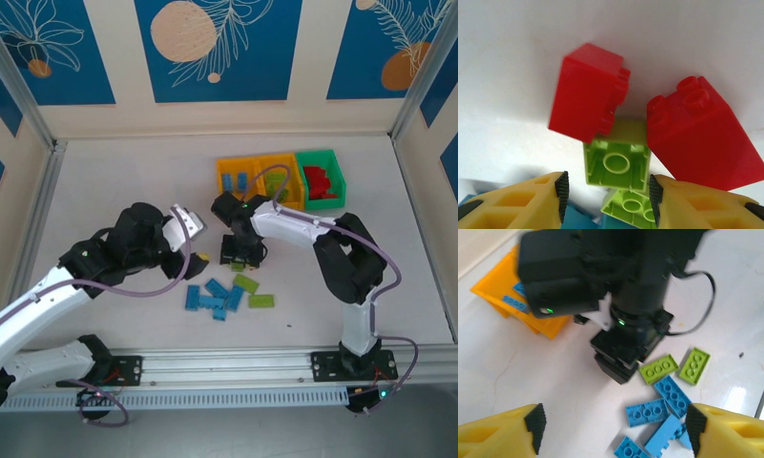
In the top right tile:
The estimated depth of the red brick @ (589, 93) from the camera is 66 millimetres.
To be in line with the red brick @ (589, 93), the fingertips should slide 8 millimetres left.
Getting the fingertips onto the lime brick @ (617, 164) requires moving 2 millimetres right, 7 millimetres up and 5 millimetres forward.
